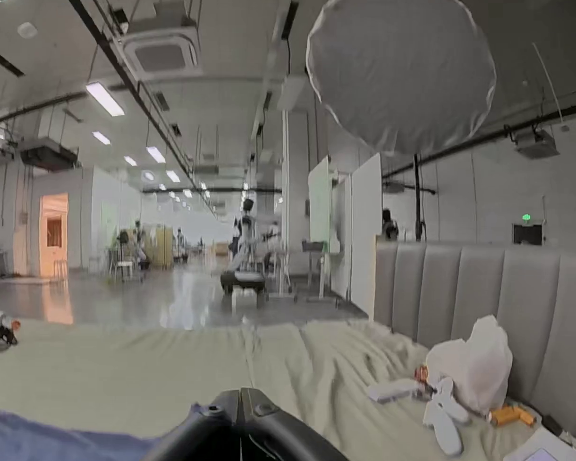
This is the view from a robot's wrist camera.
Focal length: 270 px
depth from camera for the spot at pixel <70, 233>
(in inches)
Around 213.8 in.
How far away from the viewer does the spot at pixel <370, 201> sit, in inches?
Around 116.2 in.
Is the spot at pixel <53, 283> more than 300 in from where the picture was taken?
No.
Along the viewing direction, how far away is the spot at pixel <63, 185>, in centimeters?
Around 547.4 cm.
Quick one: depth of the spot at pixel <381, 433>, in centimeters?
Around 37.8 cm.
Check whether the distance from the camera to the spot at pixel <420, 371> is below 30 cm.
No.
